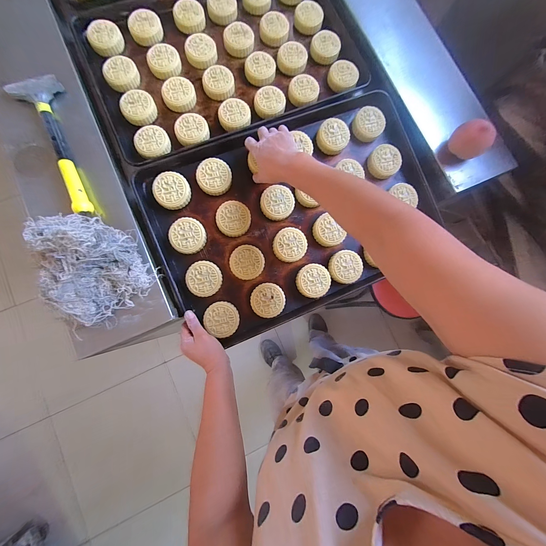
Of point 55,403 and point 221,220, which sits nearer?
point 221,220

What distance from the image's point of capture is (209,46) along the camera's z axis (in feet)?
1.813

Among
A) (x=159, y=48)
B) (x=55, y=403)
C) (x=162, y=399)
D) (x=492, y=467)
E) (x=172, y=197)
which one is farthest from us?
(x=162, y=399)

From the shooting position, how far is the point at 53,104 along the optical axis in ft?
1.615

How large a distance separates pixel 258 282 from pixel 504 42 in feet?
4.028

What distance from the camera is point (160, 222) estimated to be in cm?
49.9

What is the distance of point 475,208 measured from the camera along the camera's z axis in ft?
2.465

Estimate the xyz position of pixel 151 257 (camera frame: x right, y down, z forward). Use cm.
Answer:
(-24.1, -3.0, 46.9)

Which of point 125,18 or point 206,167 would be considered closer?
point 206,167

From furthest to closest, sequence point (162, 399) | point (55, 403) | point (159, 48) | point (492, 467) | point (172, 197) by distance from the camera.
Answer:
point (162, 399), point (55, 403), point (159, 48), point (172, 197), point (492, 467)

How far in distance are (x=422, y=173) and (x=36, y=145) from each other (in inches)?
32.40

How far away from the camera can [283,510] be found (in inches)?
9.04

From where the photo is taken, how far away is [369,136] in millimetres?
537

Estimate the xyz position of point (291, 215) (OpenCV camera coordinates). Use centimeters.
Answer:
(4.2, -12.8, 52.9)

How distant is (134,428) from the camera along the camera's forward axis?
1.412 meters

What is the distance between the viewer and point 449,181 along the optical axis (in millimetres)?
523

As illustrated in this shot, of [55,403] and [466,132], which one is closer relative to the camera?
[466,132]

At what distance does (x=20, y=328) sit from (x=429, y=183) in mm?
2157

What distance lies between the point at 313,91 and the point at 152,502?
6.727 ft

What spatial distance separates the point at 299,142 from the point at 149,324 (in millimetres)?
485

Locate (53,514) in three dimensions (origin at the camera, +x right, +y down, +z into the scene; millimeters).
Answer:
(-1017, 1119, 1095)

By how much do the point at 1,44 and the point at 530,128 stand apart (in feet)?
4.075

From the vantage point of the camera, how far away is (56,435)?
1211mm
